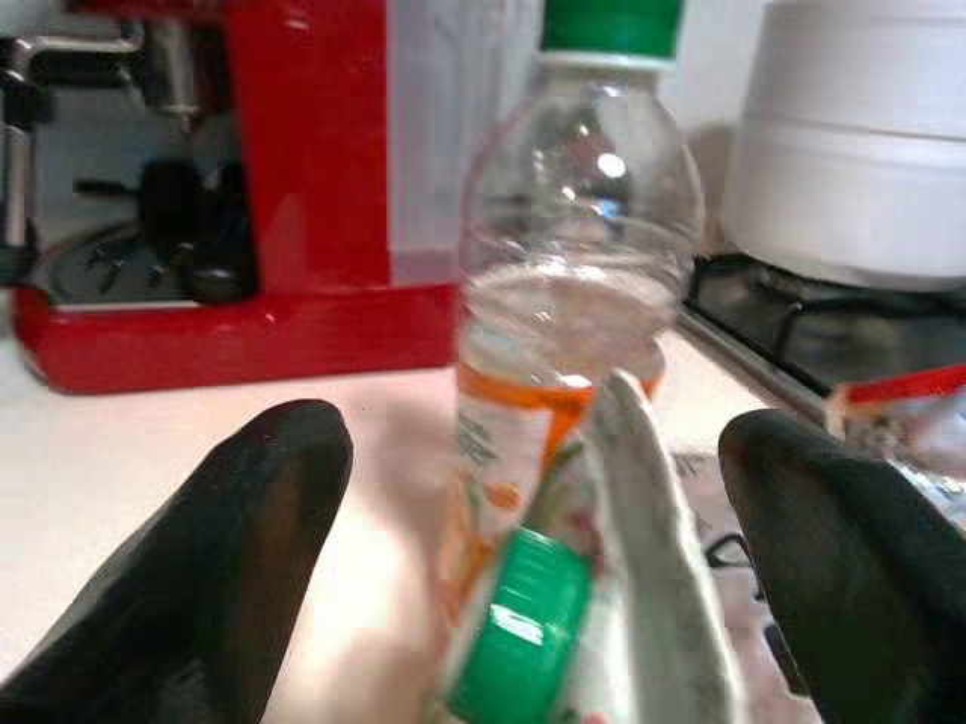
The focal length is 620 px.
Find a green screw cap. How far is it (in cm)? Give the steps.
Pixel: (515, 670)
Opposite edges: (483, 621), (571, 654)
Span in the image = sqrt((571 - 483)^2 + (654 - 621)^2) = 94 px
Actual span: about 1.3 cm
Distance from the camera = focal length * actual span / span in the image = 620 * 1.3 / 94 = 8.6 cm
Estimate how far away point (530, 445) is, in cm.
15.0
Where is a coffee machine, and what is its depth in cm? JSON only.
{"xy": [162, 300], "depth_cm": 30.4}
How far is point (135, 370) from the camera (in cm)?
29.3
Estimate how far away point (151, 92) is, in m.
0.307
